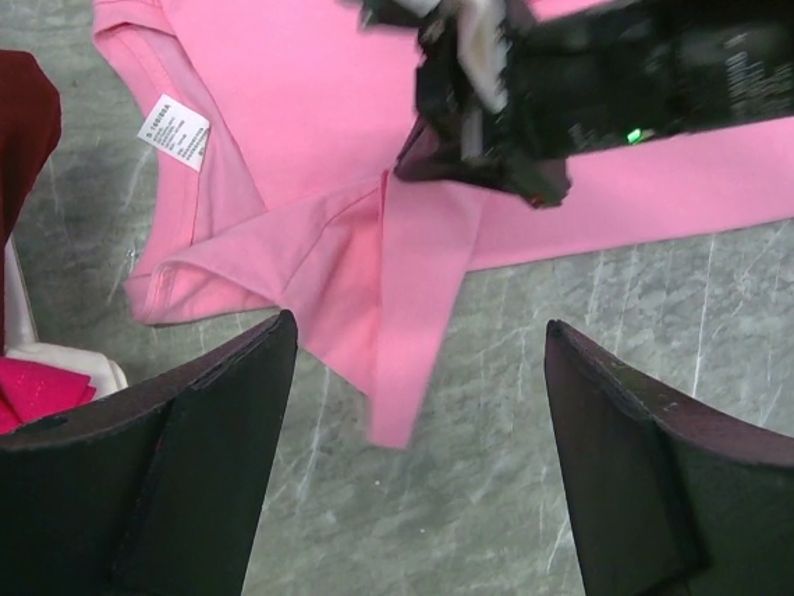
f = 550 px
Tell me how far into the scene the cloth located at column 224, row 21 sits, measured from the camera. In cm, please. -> 34 cm.
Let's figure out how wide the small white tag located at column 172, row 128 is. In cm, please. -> 4 cm.
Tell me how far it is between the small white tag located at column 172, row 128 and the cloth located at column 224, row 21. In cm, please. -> 8 cm.
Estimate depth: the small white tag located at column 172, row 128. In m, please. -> 0.33 m.
